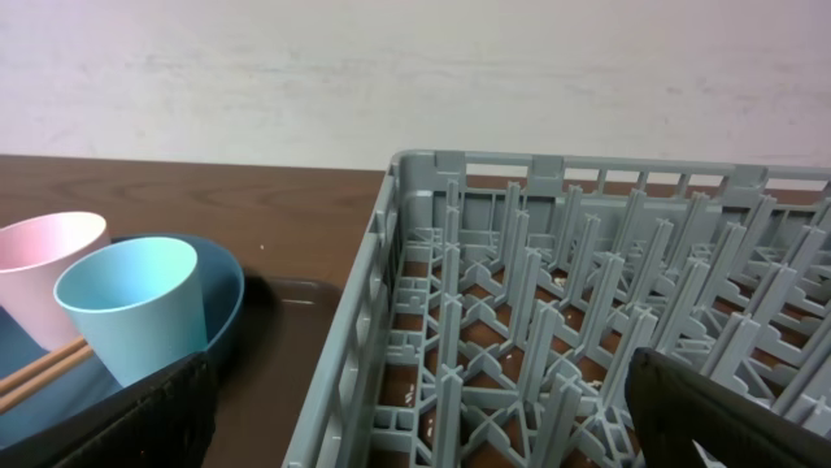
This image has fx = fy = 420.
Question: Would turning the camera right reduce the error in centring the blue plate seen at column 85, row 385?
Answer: no

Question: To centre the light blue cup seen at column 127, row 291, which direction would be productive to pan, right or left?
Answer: left

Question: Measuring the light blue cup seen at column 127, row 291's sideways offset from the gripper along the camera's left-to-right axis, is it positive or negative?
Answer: negative

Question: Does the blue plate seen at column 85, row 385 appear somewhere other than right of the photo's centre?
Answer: yes

